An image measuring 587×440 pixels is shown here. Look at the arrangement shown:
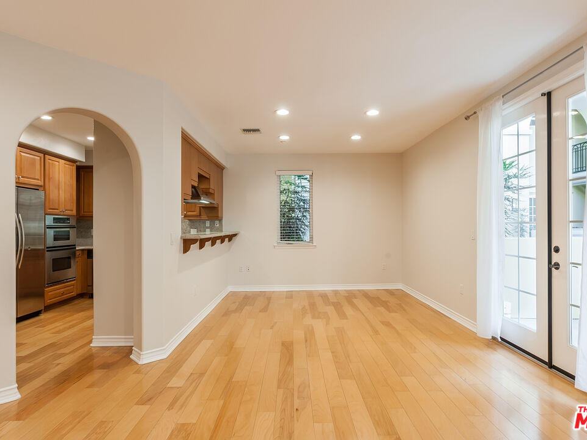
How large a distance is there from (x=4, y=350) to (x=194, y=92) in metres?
2.68

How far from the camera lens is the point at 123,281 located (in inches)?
132

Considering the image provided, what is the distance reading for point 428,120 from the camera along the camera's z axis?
4.32 metres

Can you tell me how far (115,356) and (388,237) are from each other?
16.0 ft

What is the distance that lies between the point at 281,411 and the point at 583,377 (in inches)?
84.8

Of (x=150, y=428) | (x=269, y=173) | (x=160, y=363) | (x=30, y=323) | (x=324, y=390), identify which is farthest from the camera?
(x=269, y=173)

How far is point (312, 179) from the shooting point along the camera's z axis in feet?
20.5

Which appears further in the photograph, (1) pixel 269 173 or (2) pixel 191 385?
(1) pixel 269 173

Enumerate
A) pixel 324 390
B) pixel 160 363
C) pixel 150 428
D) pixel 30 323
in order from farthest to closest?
pixel 30 323, pixel 160 363, pixel 324 390, pixel 150 428

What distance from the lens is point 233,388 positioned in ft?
8.06

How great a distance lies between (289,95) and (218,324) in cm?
292

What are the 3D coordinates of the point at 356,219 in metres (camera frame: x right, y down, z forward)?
(1.23, -0.02, 6.25)

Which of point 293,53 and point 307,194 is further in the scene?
point 307,194

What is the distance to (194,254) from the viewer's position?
407 cm

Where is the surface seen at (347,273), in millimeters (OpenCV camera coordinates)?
(1042, 1043, 6252)

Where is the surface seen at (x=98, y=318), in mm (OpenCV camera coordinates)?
(-2039, 1034, 3341)

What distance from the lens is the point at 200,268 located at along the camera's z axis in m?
4.33

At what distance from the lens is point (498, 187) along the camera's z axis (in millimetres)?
3298

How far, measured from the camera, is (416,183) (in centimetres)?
560

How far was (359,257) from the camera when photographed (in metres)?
6.25

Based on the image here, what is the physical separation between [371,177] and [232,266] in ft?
10.6

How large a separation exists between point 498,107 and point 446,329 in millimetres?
2538

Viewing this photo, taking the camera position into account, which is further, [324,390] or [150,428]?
[324,390]
